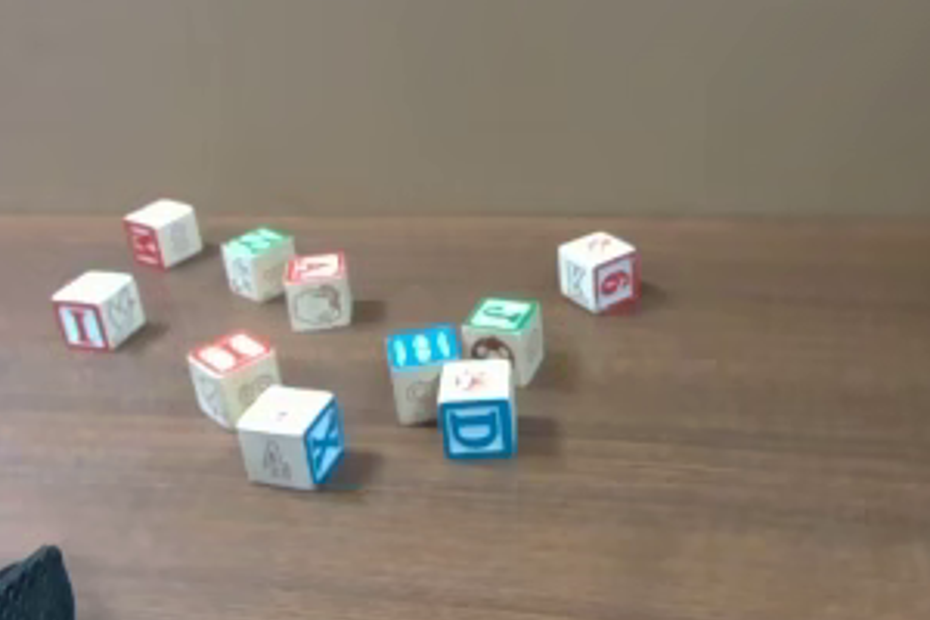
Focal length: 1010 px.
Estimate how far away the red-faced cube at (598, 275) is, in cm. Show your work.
Physical size ≈ 4.0 cm
Edges: (598, 234), (598, 311)
Apparent size = 311 - 234 = 77 px
Distance = focal length × physical size / apparent size = 1010 × 4.0 / 77 = 52.5 cm
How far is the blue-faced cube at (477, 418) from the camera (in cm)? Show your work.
Physical size ≈ 3.9 cm
Edges: (477, 361), (477, 457)
Apparent size = 457 - 361 = 96 px
Distance = focal length × physical size / apparent size = 1010 × 3.9 / 96 = 41.0 cm
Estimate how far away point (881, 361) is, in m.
0.464
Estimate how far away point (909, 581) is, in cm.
33.9
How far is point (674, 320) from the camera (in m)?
0.510
